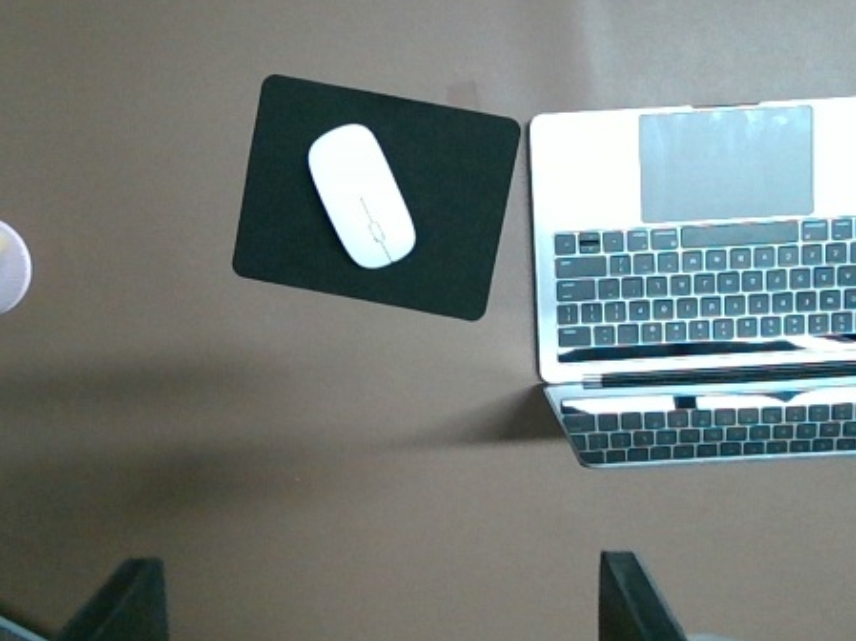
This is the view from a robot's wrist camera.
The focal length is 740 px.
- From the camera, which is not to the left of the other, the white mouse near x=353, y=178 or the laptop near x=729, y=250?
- The laptop.
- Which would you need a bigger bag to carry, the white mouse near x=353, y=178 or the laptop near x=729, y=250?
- The laptop.
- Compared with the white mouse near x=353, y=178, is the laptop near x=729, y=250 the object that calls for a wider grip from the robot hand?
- Yes.
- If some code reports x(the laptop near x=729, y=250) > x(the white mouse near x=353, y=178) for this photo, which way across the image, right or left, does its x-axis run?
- Right.
